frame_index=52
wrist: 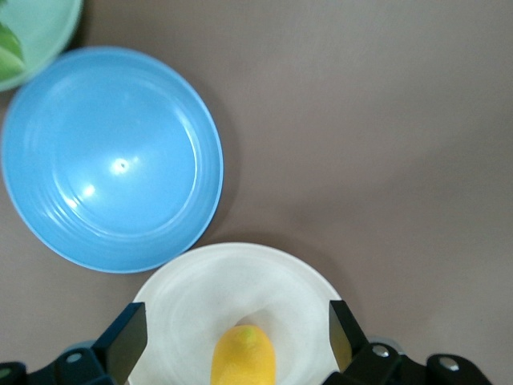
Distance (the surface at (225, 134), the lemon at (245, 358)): 19.0 centimeters.
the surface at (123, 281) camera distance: 30.1 centimeters.
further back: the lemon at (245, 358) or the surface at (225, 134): The surface at (225, 134).
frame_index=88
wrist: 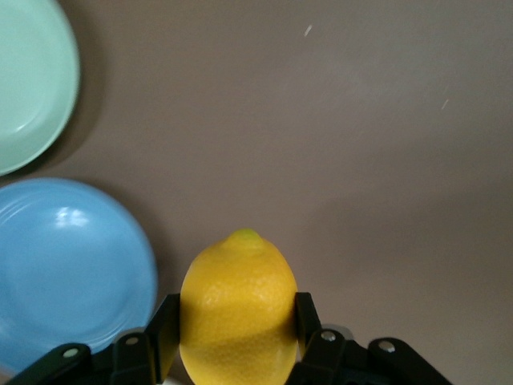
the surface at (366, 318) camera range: 33.8 centimeters.
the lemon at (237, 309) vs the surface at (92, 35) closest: The lemon at (237, 309).
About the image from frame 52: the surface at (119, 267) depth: 26.4 centimeters.
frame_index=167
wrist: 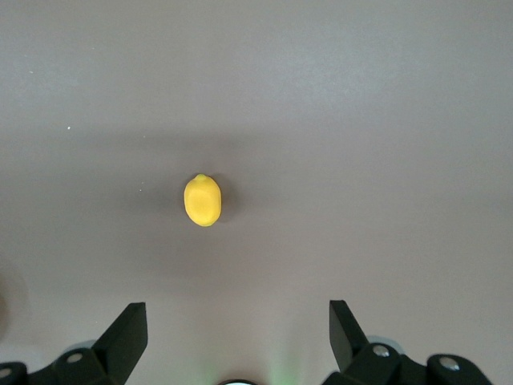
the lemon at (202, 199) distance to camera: 50.6 centimeters.
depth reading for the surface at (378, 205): 55.3 centimeters.
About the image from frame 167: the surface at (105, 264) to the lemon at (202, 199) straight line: 26.9 centimeters.
